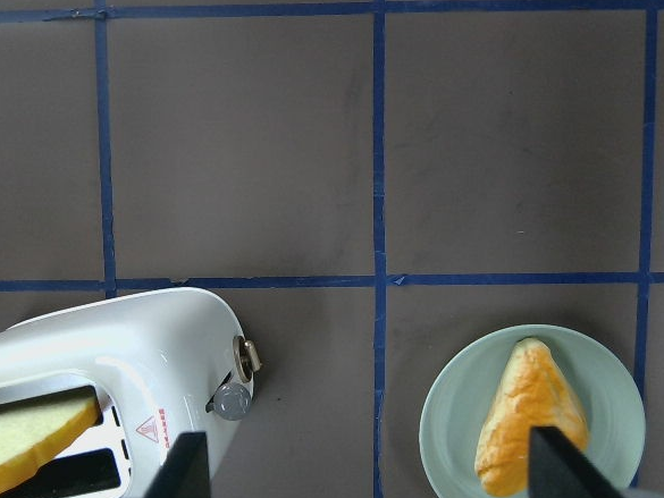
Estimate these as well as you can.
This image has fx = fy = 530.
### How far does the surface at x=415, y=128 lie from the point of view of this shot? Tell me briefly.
About 18.4in.

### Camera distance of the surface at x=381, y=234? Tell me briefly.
Depth: 18.7in.

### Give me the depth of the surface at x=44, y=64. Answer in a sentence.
It's roughly 18.2in from the lens.

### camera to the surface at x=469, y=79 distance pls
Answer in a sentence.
It's roughly 18.2in from the lens.

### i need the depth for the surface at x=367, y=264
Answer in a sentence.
The camera is 18.8in from the surface at x=367, y=264.

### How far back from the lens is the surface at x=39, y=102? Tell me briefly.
Depth: 18.3in.

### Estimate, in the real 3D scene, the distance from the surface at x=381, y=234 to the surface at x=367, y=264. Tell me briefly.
Roughly 1.2in.

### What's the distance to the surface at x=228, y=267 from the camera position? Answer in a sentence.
That's 18.8in.

